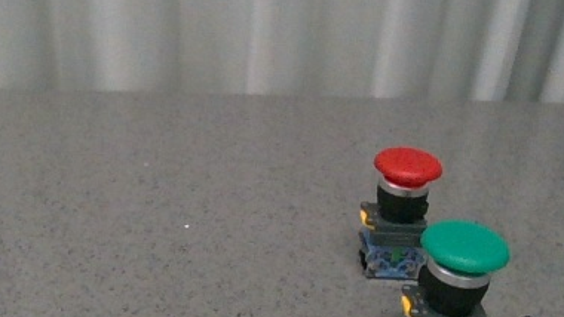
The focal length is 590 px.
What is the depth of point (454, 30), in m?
0.65
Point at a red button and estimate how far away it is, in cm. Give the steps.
Pixel: (405, 166)
Edge pixels: (376, 167), (441, 167)
Apparent size = 441 - 376 = 65 px
True size ~ 3.5 cm
Distance = focal length * true size / apparent size = 590 * 3.5 / 65 = 31.8 cm
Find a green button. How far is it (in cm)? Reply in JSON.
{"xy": [462, 246], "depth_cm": 25.8}
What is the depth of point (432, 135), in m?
0.57
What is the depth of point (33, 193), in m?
0.45
